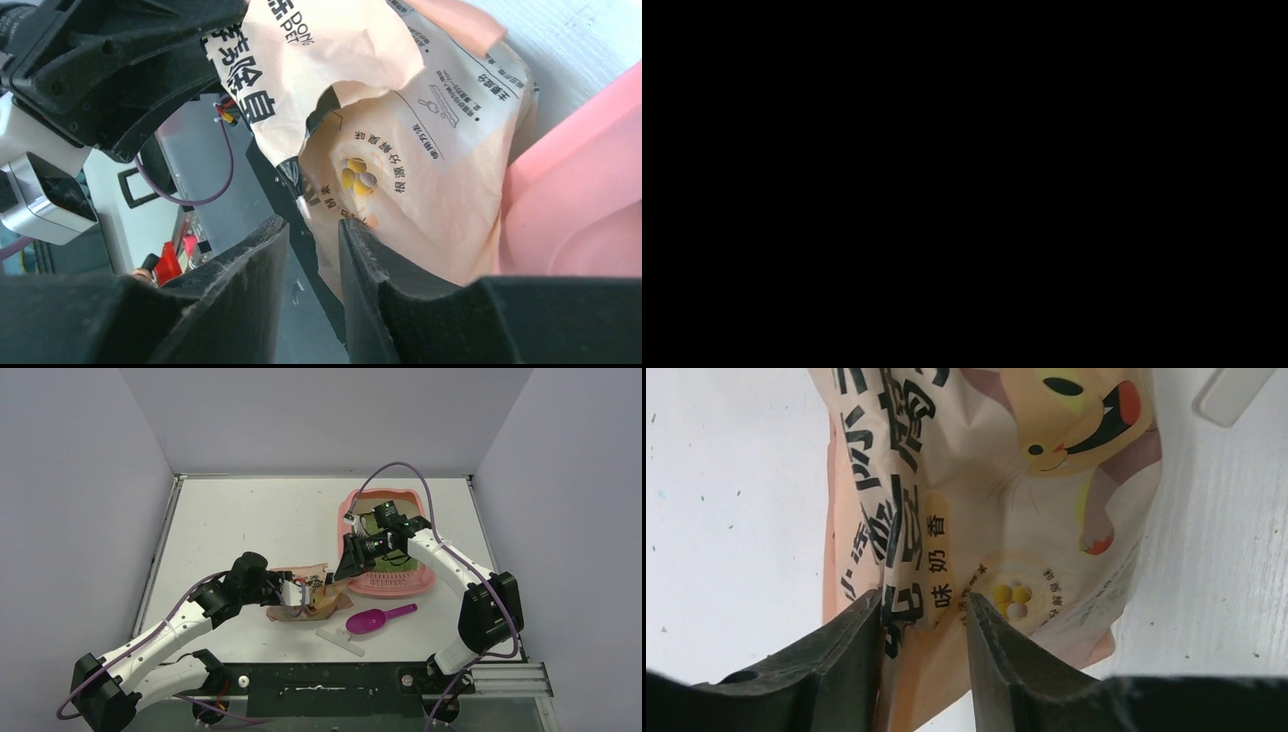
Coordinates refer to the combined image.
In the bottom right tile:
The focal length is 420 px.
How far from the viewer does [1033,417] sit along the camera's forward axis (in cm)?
13.2

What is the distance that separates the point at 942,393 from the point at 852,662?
7.7cm

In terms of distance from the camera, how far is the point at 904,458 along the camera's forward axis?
0.377ft

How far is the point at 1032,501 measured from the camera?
0.149m

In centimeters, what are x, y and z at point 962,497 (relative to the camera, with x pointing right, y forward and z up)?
(-0.2, 13.2, 1.6)

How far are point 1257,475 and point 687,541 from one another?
510 mm

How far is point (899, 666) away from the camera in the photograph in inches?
4.95

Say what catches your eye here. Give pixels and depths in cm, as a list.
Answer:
- printed paper bag [990, 460]: 13.2 cm

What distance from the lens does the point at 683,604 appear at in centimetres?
46.1

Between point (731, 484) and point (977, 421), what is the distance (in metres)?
0.362

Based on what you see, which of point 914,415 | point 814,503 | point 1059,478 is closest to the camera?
point 914,415

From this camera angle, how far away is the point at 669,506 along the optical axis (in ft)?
1.473

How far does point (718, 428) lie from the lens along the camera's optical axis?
0.394 meters

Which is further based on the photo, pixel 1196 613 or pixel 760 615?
pixel 760 615

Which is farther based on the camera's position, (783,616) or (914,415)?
(783,616)

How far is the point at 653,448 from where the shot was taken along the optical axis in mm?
451

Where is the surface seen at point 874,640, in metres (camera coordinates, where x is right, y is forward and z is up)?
(-0.028, 0.124, -0.027)

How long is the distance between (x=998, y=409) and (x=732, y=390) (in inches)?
14.22
